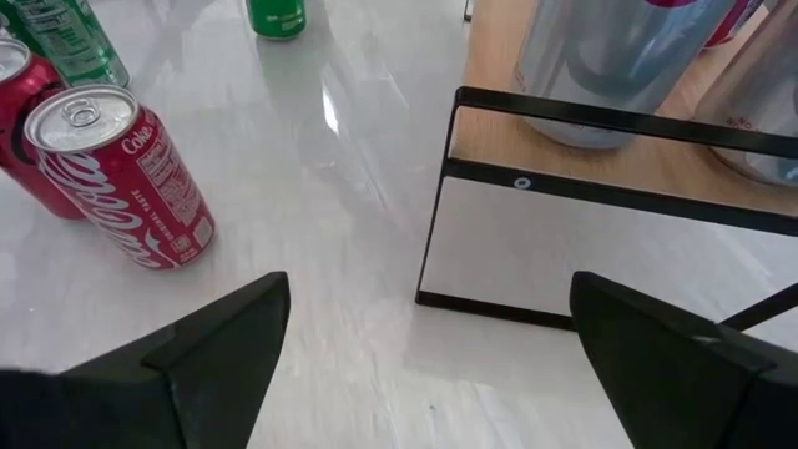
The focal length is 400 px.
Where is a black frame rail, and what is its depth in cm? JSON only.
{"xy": [471, 97], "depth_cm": 15.4}
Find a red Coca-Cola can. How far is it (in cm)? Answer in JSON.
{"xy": [109, 157], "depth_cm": 21.1}
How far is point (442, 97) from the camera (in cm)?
42.9
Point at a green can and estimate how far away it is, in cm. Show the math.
Location: (278, 20)
Endpoints: (249, 19), (306, 19)
Size in the image = 306 − 249 = 57 px
Real size ≈ 6.3 cm
Distance = focal length × real size / size in the image = 400 × 6.3 / 57 = 44.2 cm
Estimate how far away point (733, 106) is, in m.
0.17
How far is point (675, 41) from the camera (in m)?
0.14
